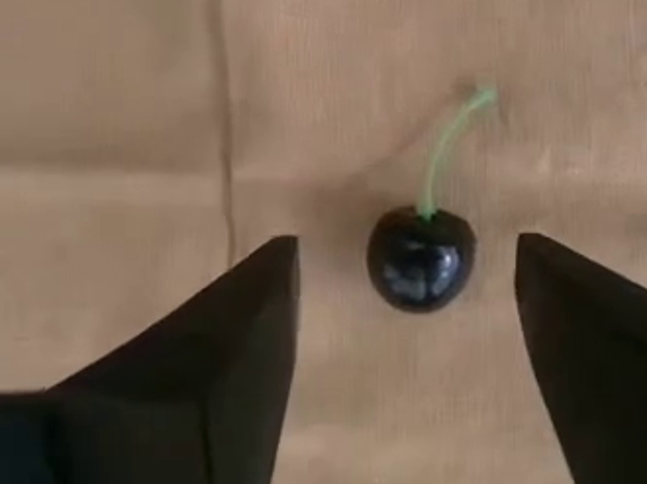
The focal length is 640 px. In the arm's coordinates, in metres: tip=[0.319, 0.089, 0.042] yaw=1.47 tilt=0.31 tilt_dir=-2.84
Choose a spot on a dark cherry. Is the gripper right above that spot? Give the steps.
Dark cherry: at (418, 259)
Spot straight below the gripper: (422, 222)
Error right in the picture: about 0.000 m
Error up in the picture: about -0.008 m
Picture right, in the arm's axes = (cos(yaw), sin(yaw)) = (cos(1.47), sin(1.47)) = (0.101, 0.995)
Picture up, in the arm's axes = (-sin(yaw), cos(yaw)) = (-0.995, 0.101)
Move = error right * picture right + error up * picture up = 0.000 * (0.101, 0.995) + (-0.008) * (-0.995, 0.101) = (0.008, -0.001) m
Target = tip + move = (0.319, 0.089) + (0.008, -0.001) = (0.327, 0.088) m
Length of the move = sqrt(0.008^2 + (-0.001)^2) = 0.008 m
Lined up (within 0.02 m)? 0.008 < 0.02, so yes
